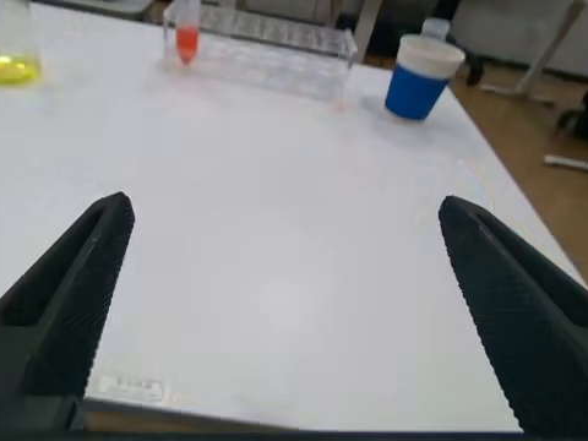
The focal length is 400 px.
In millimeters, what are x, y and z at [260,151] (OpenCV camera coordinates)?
(-36, -73, 417)

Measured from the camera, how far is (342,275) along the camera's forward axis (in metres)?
0.31

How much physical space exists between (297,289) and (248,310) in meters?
0.04

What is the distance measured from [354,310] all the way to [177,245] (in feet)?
0.46

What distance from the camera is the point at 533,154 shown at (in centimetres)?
230.8

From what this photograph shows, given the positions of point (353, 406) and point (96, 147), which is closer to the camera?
point (353, 406)

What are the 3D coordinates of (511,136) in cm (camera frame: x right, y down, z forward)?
(125.8, -48.8, 243.5)

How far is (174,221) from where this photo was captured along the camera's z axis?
315 millimetres

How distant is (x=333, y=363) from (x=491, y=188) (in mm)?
309

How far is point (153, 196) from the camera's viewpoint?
33.0 centimetres

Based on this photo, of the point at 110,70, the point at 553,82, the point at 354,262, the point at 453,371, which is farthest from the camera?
the point at 553,82

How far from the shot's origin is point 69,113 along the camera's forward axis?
1.289 ft

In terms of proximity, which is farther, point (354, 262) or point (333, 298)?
point (354, 262)

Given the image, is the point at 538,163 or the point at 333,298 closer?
the point at 333,298

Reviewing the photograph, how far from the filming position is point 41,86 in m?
0.42

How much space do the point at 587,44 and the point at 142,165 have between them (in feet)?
14.02

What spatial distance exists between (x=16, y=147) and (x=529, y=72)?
3.25m

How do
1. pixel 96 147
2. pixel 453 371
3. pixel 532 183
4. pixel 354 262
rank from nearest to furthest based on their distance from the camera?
pixel 453 371 < pixel 354 262 < pixel 96 147 < pixel 532 183

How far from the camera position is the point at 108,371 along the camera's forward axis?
0.22 m

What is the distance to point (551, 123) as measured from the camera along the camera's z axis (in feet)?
8.94

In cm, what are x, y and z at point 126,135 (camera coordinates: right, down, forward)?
(-16.8, -8.6, 38.6)

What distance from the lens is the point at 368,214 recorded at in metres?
0.38

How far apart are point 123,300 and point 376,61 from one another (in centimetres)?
310.4
